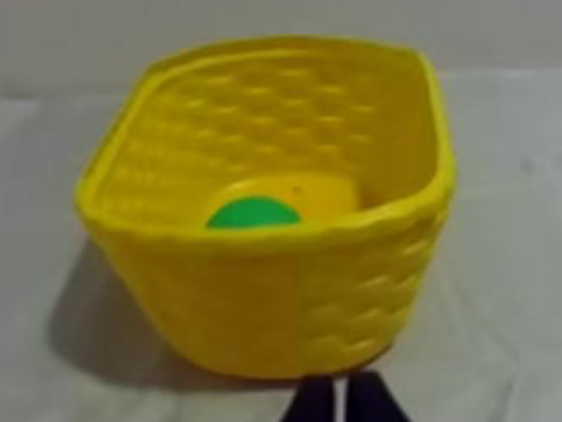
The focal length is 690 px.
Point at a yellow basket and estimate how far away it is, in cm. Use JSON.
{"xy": [278, 302], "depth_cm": 32.1}
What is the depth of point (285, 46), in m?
0.48
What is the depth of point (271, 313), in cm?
32.6
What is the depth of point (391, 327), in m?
0.36
